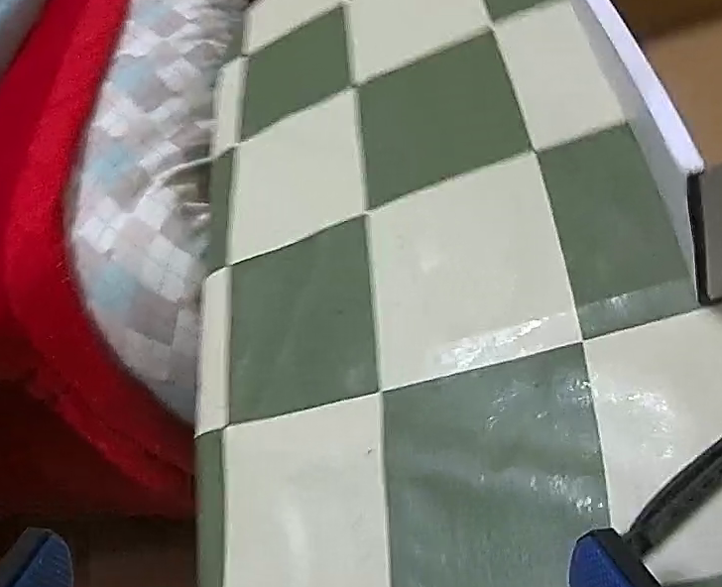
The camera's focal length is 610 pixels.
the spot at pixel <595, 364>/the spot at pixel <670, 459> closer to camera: the spot at pixel <670, 459>
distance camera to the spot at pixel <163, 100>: 39.3 centimetres
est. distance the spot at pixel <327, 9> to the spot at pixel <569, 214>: 21.0 centimetres
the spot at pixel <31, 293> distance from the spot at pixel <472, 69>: 27.7 centimetres
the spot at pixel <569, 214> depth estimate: 20.4 centimetres
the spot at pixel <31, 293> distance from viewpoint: 33.1 centimetres
